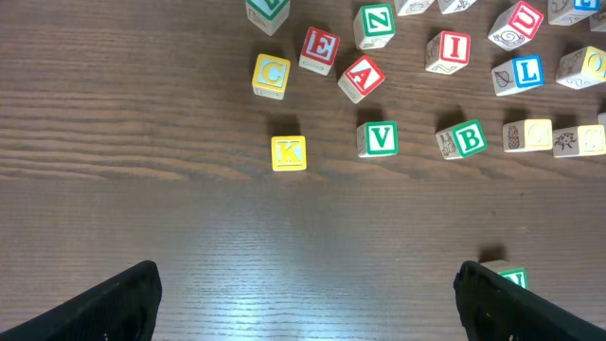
| hand lateral shift for the green-faced cube at (x=377, y=133) | right 6.6 cm |
| hand lateral shift for the wooden block at (x=272, y=69) | left 2.9 cm |
| Vertical gripper aim correction toward the wooden block at (x=272, y=69) (wrist cam) | up |
| measured depth of the green-faced cube at (x=377, y=133) | 28.3 cm |
